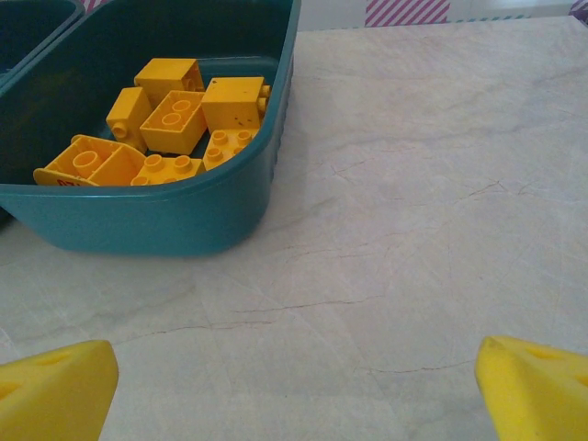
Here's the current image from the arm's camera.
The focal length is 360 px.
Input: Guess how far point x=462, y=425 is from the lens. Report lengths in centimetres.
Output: 13.9 cm.
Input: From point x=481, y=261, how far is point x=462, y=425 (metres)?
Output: 0.081 m.
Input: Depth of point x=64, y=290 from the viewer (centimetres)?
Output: 19.3 cm.
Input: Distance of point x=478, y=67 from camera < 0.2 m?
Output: No.
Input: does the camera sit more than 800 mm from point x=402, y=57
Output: No.
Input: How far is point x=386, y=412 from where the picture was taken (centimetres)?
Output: 14.4 cm.
